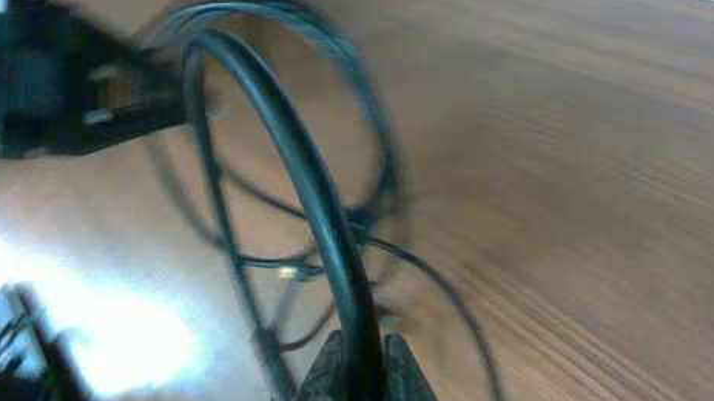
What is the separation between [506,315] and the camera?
1.355 ft

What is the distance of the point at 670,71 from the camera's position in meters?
0.478

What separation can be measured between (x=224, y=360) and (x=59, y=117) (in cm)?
32.6

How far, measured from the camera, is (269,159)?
61.8 centimetres

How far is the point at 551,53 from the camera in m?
0.546

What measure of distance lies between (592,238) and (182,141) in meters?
0.539

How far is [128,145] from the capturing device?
74.5 centimetres

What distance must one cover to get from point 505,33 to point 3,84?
1.718 ft

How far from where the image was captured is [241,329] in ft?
1.641

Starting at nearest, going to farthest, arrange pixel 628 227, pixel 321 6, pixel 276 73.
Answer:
pixel 628 227, pixel 276 73, pixel 321 6

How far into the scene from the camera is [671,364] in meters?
0.352

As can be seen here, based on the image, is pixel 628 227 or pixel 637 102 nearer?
pixel 628 227

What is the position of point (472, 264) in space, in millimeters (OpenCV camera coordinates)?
(104, 57, 448)

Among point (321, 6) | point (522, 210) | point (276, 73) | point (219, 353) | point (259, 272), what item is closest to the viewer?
point (522, 210)

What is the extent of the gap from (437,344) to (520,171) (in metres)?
0.183

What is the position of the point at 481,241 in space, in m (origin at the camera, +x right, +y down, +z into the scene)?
(0.114, 0.037, 0.457)

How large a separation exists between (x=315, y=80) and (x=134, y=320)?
1.188 ft

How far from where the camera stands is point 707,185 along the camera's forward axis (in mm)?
408

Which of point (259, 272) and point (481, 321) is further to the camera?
point (259, 272)

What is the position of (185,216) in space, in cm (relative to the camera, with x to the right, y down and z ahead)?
(-20.7, 1.9, 61.6)

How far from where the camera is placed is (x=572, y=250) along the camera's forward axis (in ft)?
1.380

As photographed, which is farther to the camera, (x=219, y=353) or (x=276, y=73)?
(x=276, y=73)

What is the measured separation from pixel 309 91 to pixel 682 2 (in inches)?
17.57
